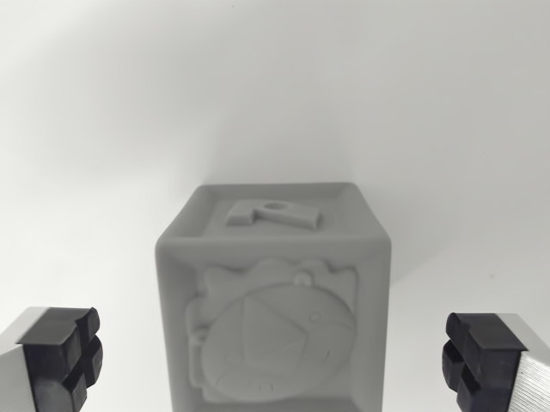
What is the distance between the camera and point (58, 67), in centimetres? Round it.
Close to 14 centimetres.
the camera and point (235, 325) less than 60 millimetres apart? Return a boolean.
False
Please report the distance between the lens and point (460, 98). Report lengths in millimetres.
Its depth is about 140 millimetres.
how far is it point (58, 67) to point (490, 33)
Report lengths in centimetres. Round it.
About 14 centimetres.
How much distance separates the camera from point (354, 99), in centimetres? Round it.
The depth is 14 centimetres.
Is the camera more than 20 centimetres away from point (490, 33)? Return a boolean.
False
